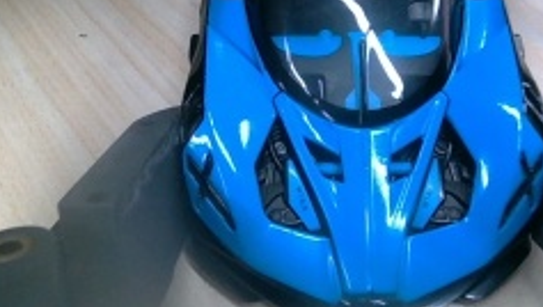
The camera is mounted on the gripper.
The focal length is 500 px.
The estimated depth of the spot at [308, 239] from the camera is 8 cm.
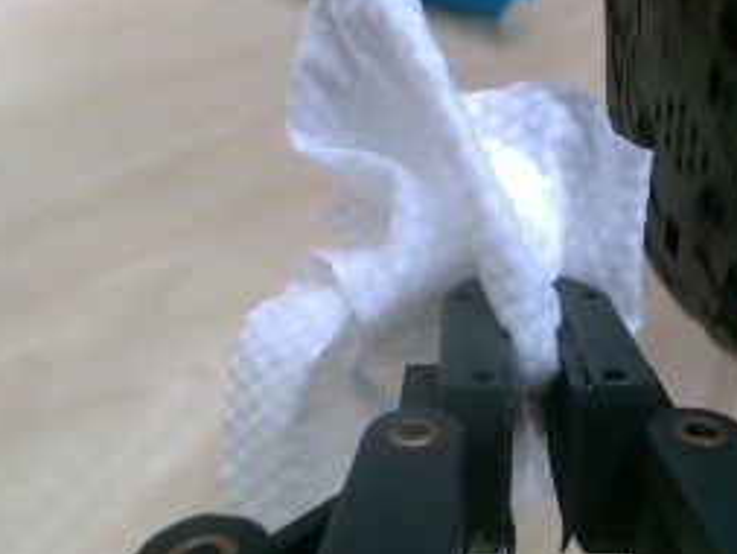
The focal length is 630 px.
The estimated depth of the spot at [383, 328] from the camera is 10 cm.
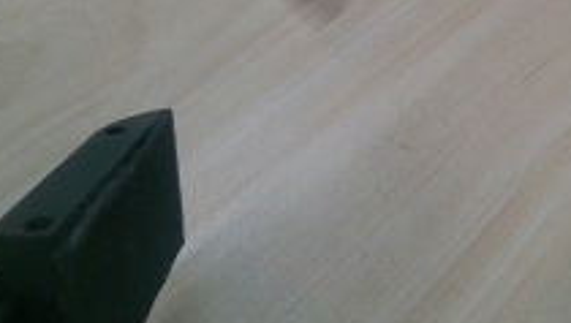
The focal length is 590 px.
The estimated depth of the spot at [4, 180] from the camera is 13 cm.
